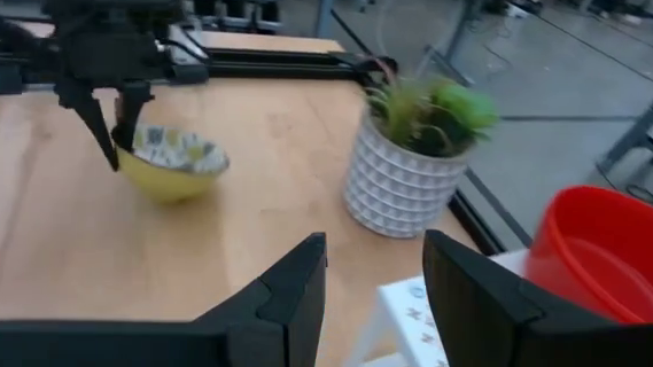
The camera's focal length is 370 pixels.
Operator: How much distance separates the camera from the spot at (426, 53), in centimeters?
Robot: 304.2 cm
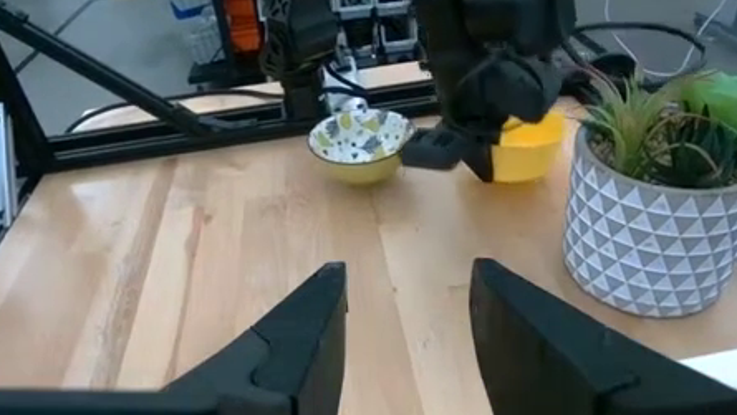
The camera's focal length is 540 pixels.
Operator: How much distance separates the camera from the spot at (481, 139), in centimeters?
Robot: 48.6 cm
